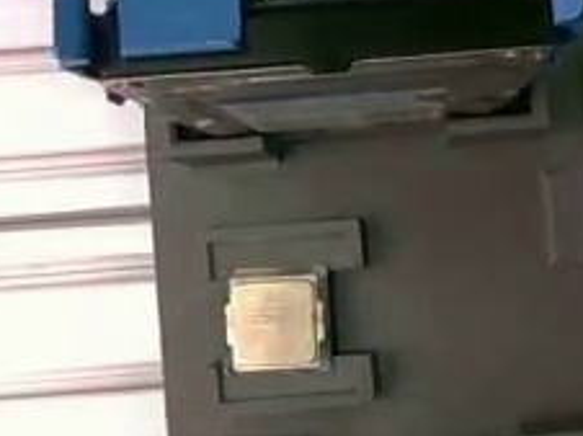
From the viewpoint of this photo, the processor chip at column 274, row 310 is 14 inches away.
